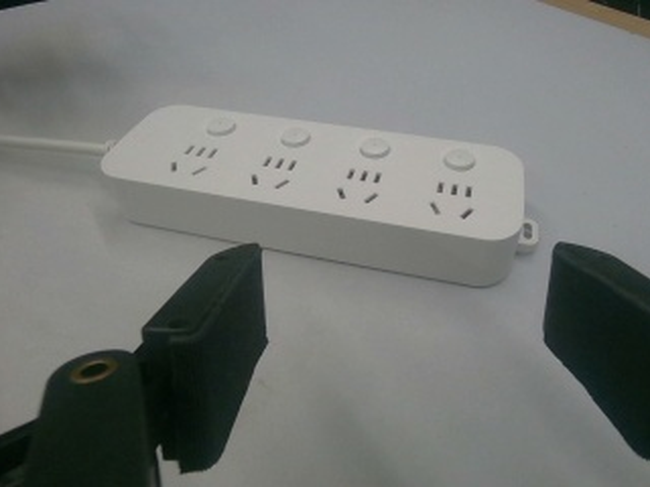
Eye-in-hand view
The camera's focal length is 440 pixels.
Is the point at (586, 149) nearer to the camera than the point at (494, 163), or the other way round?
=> The point at (494, 163) is nearer.
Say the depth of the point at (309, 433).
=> It's roughly 15.8cm from the lens.
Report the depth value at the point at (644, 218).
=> Somewhere near 22.1cm.
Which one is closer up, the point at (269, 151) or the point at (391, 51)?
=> Going with the point at (269, 151).
